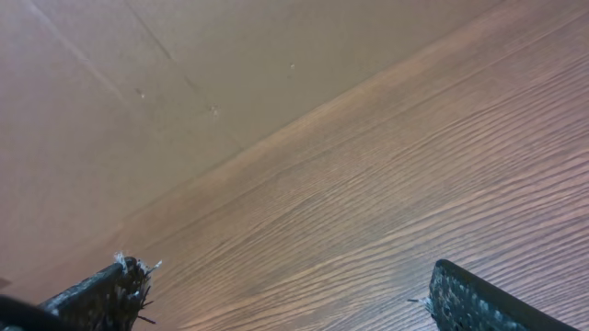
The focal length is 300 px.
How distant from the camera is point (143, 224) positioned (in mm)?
693

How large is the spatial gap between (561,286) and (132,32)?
26.84 inches

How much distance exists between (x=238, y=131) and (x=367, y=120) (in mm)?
292

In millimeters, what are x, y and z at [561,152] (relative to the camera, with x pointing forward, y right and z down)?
(319, 291, -13)

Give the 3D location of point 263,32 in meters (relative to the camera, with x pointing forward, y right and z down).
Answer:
(0.567, -0.054, -0.250)

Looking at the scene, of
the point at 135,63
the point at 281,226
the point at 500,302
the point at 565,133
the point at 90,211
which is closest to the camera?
the point at 500,302

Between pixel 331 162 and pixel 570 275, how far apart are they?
1.050 feet

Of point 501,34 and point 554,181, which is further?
point 501,34

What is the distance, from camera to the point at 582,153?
0.308 meters

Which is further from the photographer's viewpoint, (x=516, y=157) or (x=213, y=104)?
(x=213, y=104)

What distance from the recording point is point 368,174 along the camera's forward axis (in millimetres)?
442

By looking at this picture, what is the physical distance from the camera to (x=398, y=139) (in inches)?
18.19

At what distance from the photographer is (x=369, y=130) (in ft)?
1.683

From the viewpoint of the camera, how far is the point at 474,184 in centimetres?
34.4

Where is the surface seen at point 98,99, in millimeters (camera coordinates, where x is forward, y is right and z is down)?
(598, -391, -130)

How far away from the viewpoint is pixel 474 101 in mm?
434

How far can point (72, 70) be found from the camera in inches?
22.10

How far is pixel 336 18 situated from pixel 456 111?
0.938ft

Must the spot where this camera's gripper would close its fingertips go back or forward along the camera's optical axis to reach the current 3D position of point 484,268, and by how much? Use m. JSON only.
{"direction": "forward", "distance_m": 0.184}

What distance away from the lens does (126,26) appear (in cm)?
53.2

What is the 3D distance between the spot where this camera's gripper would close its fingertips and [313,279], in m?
0.291

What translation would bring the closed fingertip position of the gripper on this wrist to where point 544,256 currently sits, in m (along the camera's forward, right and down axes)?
(0.168, 0.224, 0.047)

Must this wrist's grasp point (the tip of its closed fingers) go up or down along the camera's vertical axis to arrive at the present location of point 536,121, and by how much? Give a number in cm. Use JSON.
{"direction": "up", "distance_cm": 8.6}

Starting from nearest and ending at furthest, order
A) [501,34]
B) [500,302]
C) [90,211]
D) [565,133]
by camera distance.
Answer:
[500,302]
[565,133]
[501,34]
[90,211]

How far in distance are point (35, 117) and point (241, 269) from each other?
538 millimetres

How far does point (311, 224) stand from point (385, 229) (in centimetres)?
10.8

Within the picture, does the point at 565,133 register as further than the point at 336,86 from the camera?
No
